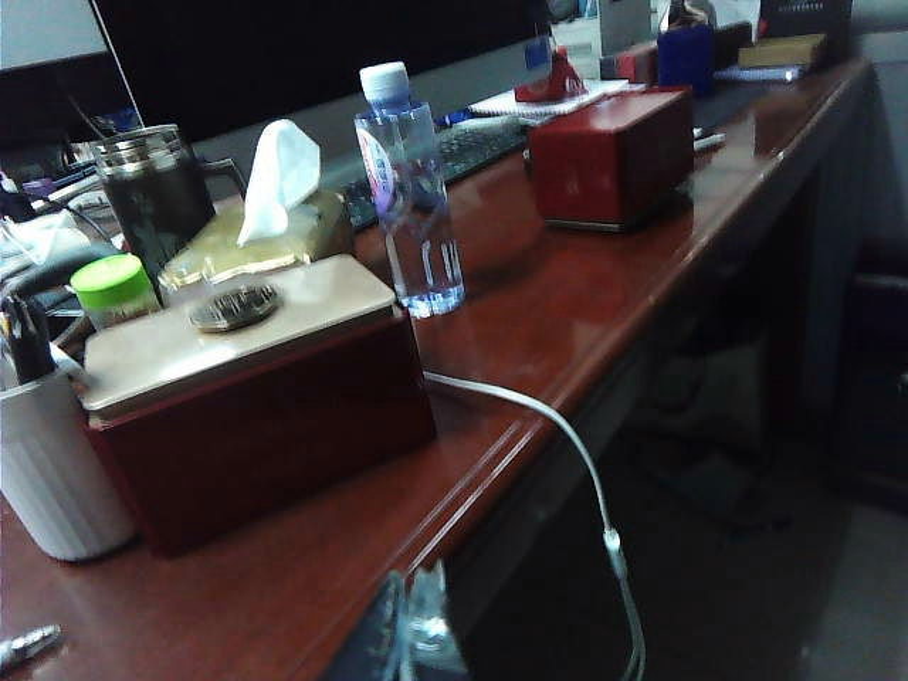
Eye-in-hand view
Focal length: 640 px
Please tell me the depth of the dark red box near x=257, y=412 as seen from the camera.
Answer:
12.5 inches
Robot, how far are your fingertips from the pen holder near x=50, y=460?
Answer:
10.9 inches
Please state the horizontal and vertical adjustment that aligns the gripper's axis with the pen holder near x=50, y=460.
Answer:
7.4 inches left, 4.9 inches down
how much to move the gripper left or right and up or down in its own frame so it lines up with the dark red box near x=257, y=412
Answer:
3.8 inches left, 4.5 inches down
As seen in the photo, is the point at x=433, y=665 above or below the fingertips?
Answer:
below
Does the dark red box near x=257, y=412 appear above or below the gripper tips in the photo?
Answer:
above
